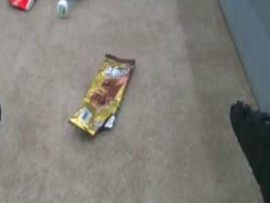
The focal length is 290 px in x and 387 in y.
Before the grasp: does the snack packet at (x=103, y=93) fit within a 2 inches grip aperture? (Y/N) N
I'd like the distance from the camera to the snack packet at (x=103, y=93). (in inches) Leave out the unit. 23.8
